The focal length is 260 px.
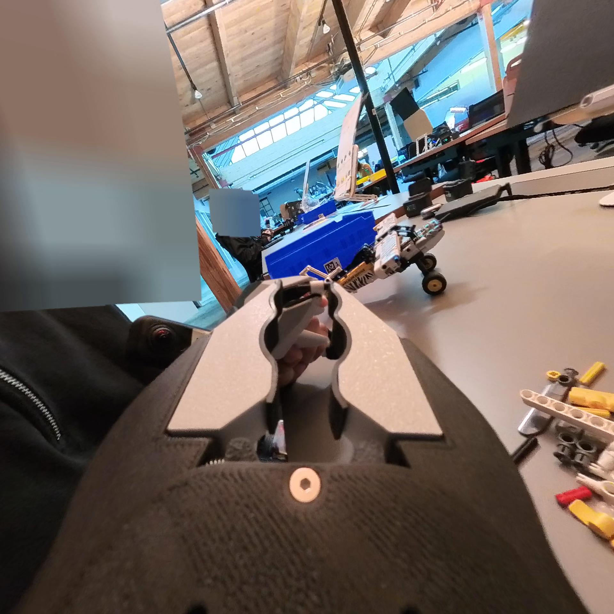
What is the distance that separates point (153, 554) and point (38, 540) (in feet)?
0.66

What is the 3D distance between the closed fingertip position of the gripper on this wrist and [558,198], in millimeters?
567

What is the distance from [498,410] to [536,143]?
4.64 m

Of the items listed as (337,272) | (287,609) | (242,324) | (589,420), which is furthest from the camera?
(337,272)

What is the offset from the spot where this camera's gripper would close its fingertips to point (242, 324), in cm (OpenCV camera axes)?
(-2.5, 2.1, -5.3)

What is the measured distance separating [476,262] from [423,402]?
401mm

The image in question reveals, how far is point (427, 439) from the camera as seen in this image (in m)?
0.06

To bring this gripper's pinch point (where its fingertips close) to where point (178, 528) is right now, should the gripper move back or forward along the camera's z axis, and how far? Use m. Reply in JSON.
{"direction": "back", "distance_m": 0.108}

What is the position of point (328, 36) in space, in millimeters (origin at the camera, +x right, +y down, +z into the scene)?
(399, -5070, 4836)

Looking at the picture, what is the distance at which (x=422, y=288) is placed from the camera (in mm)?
394

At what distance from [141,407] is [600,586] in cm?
19.3

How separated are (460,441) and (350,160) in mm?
1453

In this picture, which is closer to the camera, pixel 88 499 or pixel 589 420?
pixel 88 499

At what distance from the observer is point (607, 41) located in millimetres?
306

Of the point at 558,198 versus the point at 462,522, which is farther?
the point at 558,198

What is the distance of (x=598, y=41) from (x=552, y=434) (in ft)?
1.56

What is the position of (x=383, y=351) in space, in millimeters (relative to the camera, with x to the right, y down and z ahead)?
(26, 15, 87)

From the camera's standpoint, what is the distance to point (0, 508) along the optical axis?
0.15 meters

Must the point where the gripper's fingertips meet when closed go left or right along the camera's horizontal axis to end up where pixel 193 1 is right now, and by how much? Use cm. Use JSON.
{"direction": "left", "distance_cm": 131.6}

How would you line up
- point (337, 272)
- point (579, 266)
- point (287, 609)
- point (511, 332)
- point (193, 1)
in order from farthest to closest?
point (193, 1)
point (337, 272)
point (579, 266)
point (511, 332)
point (287, 609)

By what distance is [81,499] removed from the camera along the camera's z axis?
0.05 meters

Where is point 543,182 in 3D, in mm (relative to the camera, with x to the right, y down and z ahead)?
(513, -270, 559)

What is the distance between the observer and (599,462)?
133 mm

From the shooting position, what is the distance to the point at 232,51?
4088 mm

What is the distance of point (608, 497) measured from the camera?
0.12 m

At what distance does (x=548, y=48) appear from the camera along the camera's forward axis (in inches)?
14.57

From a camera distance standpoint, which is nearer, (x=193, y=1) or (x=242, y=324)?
(x=242, y=324)
